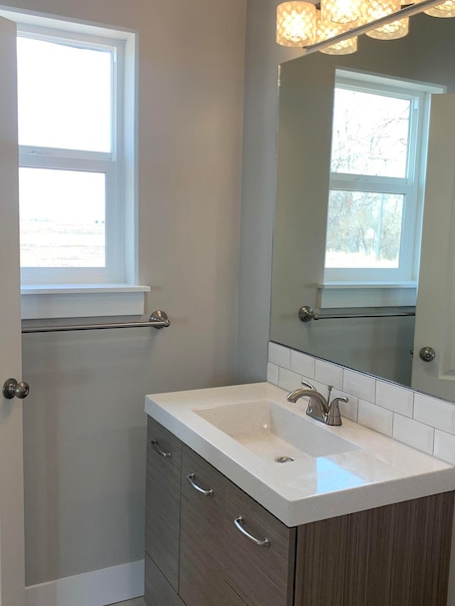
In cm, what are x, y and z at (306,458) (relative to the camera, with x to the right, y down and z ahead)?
(23, 46, 179)

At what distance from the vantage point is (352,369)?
1.90 m

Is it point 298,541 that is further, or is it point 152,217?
point 152,217

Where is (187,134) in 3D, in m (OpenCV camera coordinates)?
(-0.15, -0.65, 2.40)

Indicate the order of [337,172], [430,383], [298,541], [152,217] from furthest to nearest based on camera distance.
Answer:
[152,217], [337,172], [430,383], [298,541]

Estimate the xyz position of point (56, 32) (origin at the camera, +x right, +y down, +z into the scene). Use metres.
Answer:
(-0.61, -0.96, 2.24)

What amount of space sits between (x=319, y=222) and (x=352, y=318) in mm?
360

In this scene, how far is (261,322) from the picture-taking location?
2.42 meters

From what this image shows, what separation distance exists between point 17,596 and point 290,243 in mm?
1545

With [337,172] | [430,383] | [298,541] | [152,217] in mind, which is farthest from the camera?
[152,217]

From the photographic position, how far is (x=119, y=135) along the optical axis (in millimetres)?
2393

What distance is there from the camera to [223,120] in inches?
97.1

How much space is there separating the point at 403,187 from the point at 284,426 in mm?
857

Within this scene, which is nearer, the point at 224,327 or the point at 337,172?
the point at 337,172

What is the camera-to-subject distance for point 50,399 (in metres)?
2.28

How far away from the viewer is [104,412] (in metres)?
2.38

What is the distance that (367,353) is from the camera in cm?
185

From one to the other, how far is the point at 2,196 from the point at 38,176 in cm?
34

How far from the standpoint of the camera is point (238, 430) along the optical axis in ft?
6.81

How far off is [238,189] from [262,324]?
57 cm

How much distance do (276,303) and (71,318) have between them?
0.75 meters

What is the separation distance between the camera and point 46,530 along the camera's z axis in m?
2.33
